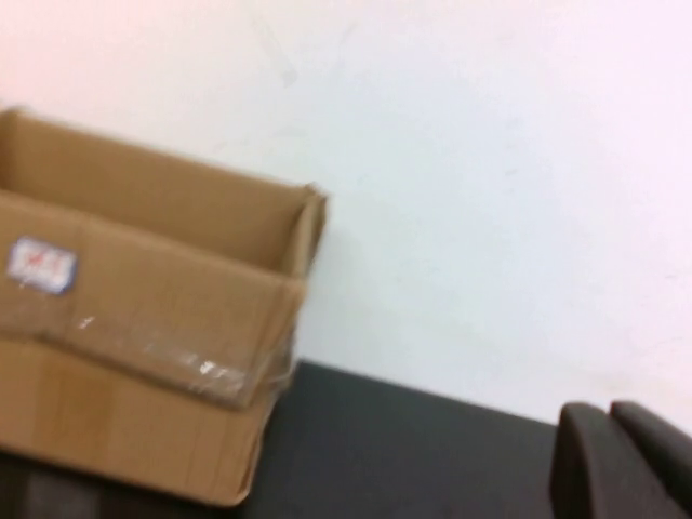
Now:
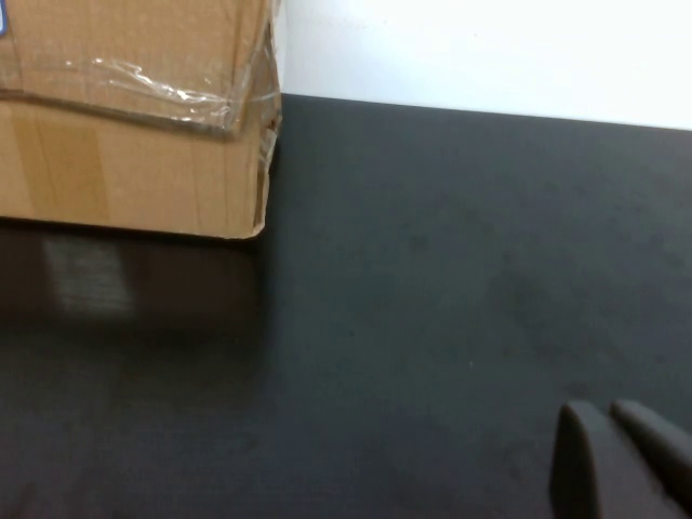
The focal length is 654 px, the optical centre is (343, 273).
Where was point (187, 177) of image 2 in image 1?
[187, 438]
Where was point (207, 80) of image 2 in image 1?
[229, 360]
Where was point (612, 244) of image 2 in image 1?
out of view
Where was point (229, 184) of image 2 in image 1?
[225, 451]
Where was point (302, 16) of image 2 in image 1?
[315, 297]
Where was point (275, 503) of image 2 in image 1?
out of view
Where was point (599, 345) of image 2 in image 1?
out of view
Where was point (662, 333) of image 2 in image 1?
out of view
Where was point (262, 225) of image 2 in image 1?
[246, 493]
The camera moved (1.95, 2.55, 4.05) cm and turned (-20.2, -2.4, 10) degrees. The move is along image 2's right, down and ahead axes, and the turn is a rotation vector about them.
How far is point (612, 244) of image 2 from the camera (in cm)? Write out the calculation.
Match in image 1: out of view, so can't triangulate
Estimated depth ≈ 46.3 cm
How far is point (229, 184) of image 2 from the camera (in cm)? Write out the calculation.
Match in image 1: (225, 451)
Lens distortion: small
Corrected for the turn = (225, 451) rotated by (20.2, 2.4, -10) degrees = (268, 231)
Parallax in y = 231 - 184 = 47 px
Pixels from centre = 231 - 273 = -42 px
Depth = (focal length * move down - pixels from centre * move ahead) / parallax = (654 * 2.55 - (-42) * 4.05) / 47 = (1667.7 - (-170.1)) / 47 = 1837.8 / 47 = 39.1 cm
